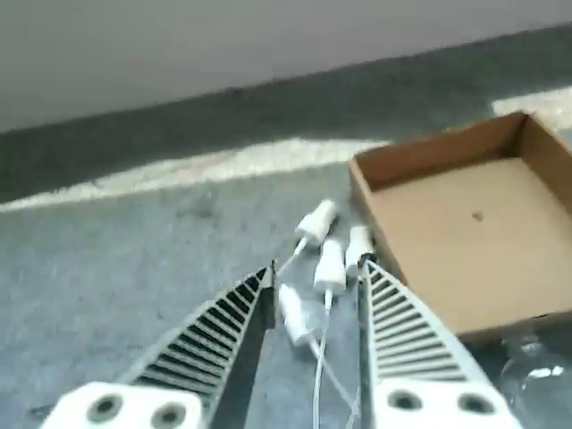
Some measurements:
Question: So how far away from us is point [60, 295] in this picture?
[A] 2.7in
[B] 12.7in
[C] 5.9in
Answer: B

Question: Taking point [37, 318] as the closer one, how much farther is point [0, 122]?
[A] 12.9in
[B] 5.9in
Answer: B

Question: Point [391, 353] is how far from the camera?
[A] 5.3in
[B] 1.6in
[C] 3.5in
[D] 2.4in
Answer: C

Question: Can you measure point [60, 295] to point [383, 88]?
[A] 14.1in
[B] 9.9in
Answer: A

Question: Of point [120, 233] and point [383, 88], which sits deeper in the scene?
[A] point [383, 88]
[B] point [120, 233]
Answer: A

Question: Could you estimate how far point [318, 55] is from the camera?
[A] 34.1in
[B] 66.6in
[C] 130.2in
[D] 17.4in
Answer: D

